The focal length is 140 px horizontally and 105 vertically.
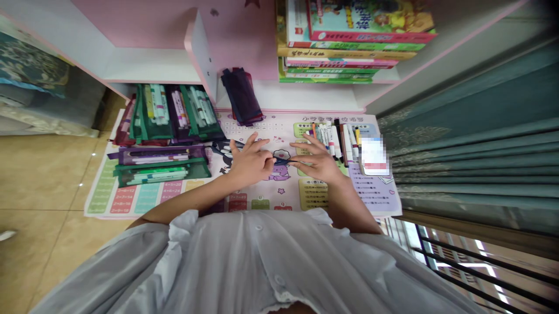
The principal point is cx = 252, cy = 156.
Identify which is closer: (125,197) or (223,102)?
(125,197)

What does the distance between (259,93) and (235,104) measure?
0.13m

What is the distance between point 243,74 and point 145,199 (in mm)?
548

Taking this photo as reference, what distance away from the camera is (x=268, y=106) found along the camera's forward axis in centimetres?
44.9

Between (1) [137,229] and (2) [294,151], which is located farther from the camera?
(2) [294,151]

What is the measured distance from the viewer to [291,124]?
42.6 cm

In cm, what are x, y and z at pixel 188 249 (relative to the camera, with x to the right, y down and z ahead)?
(-7.9, 15.2, 16.6)

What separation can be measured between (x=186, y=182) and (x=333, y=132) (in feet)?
1.47

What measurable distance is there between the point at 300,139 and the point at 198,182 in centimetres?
34.0

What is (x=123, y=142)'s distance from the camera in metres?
0.37

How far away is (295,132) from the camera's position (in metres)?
0.42

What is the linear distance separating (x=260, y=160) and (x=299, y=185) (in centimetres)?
18.7

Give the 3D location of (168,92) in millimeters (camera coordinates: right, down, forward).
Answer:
(-227, -228, 363)

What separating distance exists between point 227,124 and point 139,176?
0.30 m

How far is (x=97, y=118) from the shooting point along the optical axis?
38.76 inches

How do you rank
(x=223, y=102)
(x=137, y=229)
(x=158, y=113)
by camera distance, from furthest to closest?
1. (x=223, y=102)
2. (x=158, y=113)
3. (x=137, y=229)

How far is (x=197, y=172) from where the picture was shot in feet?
1.22

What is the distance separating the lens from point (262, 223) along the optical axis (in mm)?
222

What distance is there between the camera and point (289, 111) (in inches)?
17.42

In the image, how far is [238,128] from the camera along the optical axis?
1.371 ft

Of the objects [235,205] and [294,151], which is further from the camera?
[294,151]

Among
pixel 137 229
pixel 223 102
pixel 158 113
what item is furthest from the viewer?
pixel 223 102

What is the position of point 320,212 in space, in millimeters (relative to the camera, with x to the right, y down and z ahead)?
(129, 140, 257)
